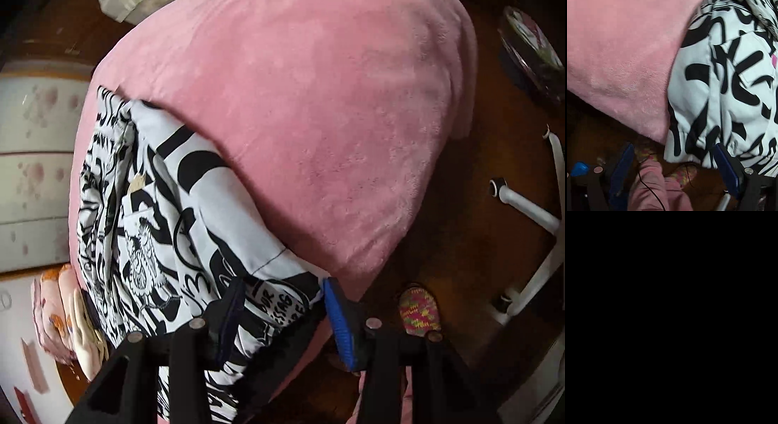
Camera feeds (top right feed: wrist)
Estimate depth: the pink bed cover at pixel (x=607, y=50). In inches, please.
Somewhere near 5.5 inches.

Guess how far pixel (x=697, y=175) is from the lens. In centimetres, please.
Looks like 72.5 centimetres.

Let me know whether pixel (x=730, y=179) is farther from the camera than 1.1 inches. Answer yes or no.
yes

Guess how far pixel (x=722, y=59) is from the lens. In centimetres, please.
That's 12.2 centimetres.

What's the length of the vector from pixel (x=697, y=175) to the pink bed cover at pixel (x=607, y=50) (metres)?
Around 0.821 metres.

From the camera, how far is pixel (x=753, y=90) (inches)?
Roughly 5.1 inches.

